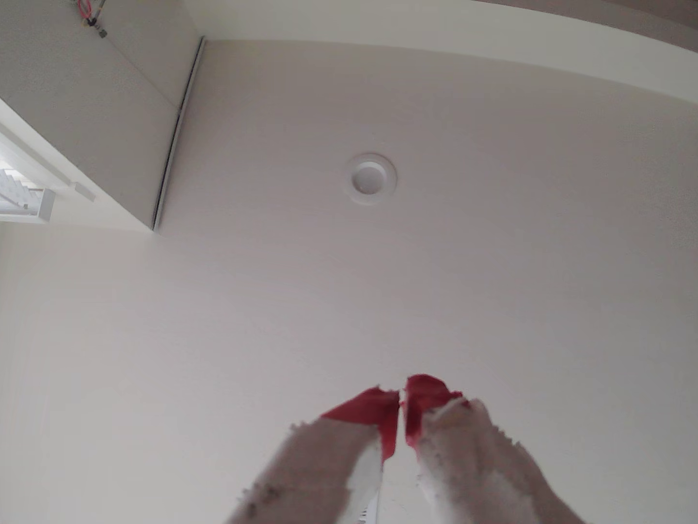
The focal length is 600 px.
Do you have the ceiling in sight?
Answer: Yep.
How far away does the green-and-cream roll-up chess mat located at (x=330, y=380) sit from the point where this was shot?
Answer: Not in view.
